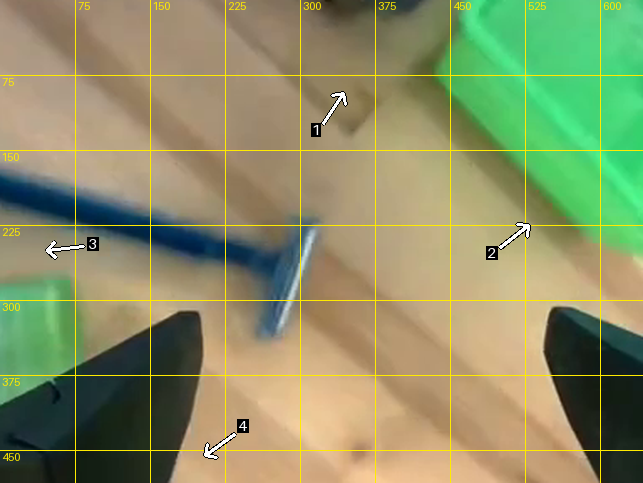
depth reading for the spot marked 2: 19.9 centimetres.
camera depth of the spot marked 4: 17.8 centimetres.
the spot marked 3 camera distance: 16.8 centimetres.
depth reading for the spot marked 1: 18.5 centimetres.
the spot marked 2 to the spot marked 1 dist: 8.2 centimetres.
